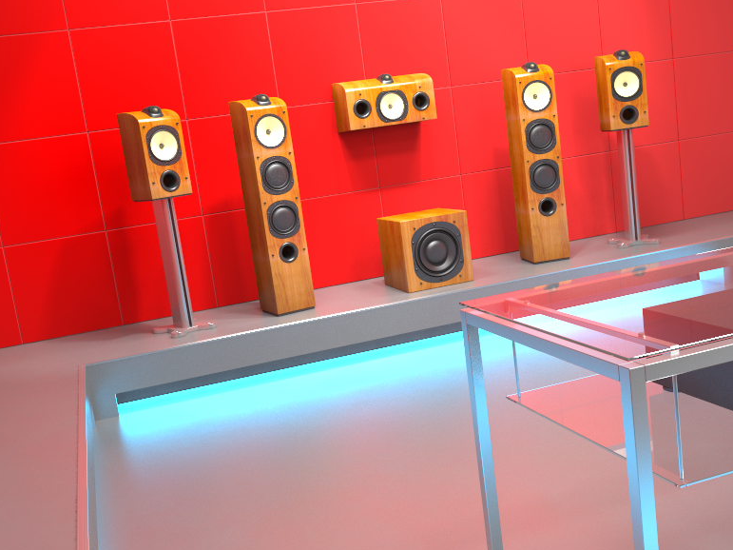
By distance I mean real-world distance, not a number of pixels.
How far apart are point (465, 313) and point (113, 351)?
2.50 meters

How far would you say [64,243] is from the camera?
4225 mm

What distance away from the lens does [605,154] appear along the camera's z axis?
5.18m

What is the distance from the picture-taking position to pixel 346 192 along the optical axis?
468 centimetres

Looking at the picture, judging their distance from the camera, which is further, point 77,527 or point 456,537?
point 456,537

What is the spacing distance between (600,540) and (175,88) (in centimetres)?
317

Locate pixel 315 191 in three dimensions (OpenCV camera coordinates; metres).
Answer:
(-0.28, -0.46, 4.62)

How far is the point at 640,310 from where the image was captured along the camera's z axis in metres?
1.42

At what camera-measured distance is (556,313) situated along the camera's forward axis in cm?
148

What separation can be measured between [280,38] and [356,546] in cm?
304

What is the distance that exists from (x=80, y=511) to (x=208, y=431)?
4.16ft

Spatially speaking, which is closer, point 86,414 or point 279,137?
point 86,414

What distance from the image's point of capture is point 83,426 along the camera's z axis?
2679 mm

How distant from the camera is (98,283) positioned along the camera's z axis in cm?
430

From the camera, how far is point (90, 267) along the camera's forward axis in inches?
169

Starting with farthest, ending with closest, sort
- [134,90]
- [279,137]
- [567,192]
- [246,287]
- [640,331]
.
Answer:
[567,192], [246,287], [134,90], [279,137], [640,331]

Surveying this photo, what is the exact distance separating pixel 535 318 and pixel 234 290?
3.23 metres

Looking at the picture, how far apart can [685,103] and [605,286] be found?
162 inches

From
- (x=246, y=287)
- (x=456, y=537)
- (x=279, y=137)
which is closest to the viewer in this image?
(x=456, y=537)

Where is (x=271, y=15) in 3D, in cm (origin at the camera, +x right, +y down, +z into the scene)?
(-50, -136, 444)

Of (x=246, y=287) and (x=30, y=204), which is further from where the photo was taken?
(x=246, y=287)

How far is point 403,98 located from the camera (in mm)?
4478

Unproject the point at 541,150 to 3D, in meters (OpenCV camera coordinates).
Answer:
(0.91, -0.65, 4.44)
